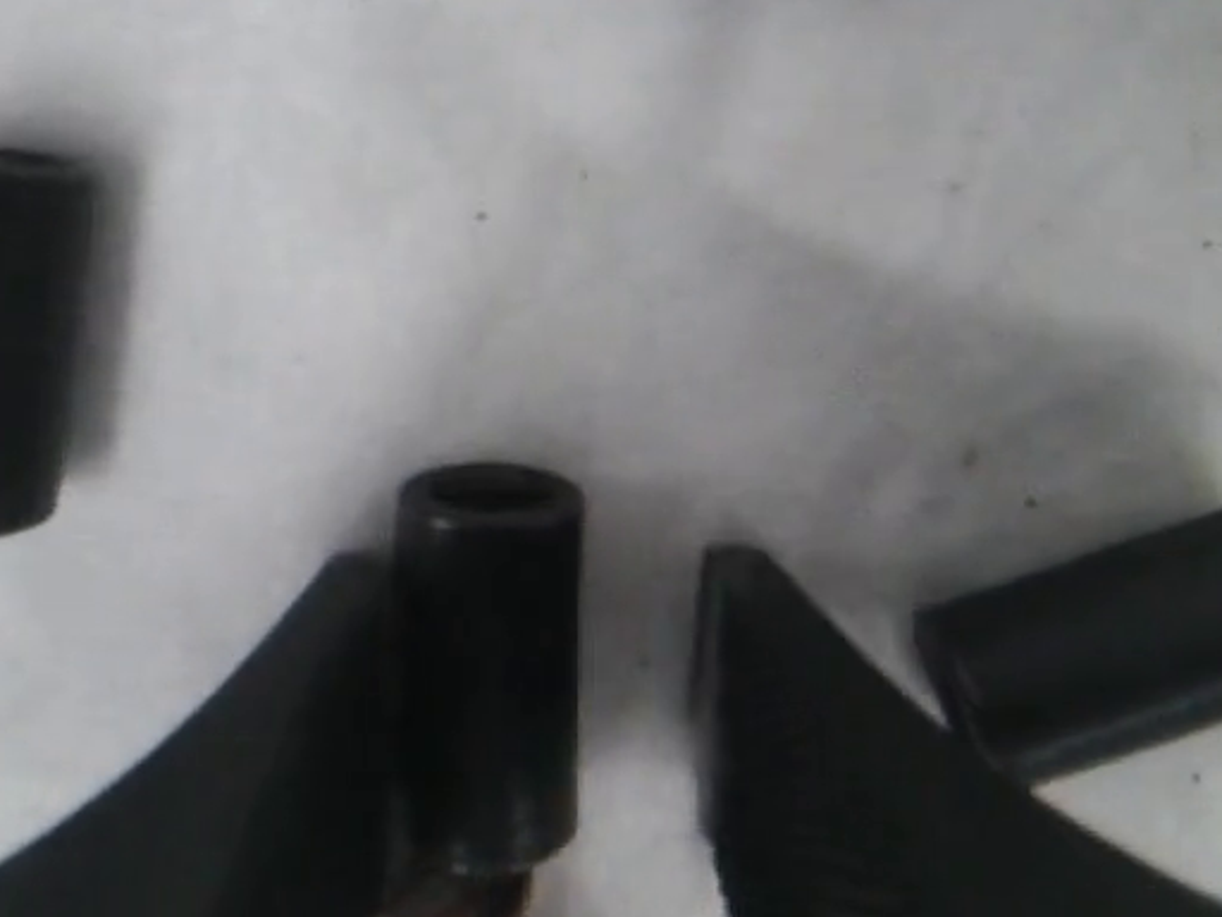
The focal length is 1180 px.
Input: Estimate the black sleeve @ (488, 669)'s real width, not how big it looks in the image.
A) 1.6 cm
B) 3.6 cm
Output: A
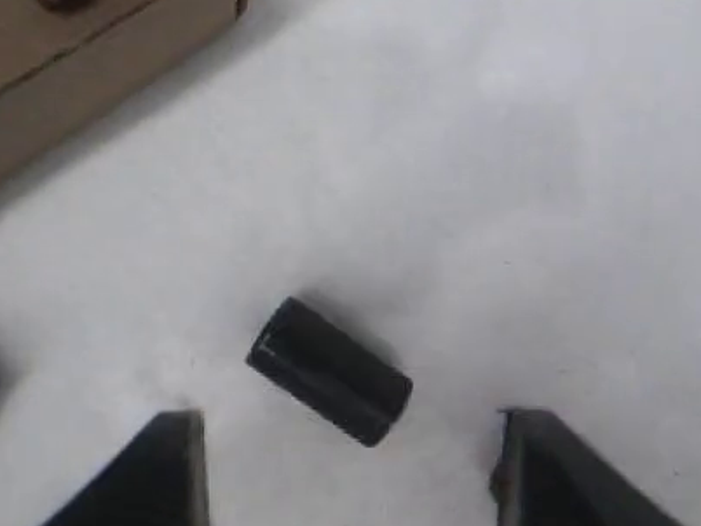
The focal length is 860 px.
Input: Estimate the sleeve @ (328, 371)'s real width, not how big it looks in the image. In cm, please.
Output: 1.8 cm
